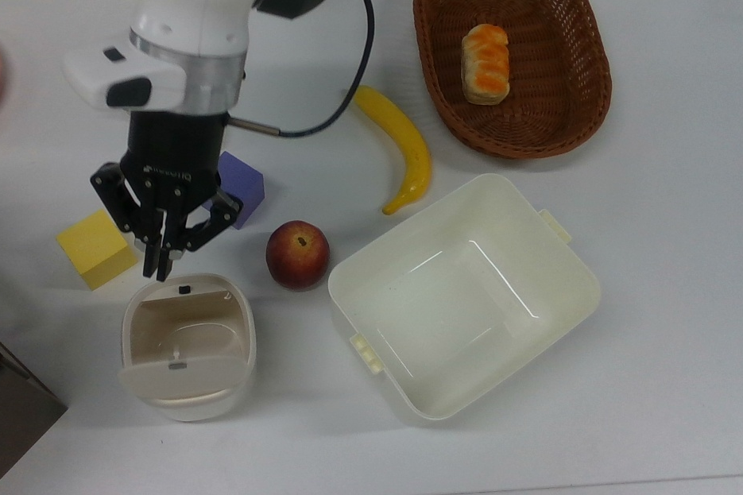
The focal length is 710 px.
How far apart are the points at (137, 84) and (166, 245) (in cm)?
17.2
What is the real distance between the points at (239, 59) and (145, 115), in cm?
8.3
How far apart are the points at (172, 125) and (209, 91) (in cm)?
4.0
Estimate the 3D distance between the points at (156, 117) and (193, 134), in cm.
3.0
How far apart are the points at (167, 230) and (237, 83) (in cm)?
15.1
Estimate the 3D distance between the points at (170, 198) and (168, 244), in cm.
5.1
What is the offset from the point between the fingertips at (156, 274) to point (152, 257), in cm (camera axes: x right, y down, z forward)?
0.0, -1.6, -1.4
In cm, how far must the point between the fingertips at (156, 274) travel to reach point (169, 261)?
2.7
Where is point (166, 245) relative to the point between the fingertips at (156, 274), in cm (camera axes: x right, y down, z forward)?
1.6, -2.8, -3.3
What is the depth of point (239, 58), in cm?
51.9
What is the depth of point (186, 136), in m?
0.536
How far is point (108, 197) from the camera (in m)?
0.601
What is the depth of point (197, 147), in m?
0.546
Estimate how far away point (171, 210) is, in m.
0.591
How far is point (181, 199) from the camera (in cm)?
58.0
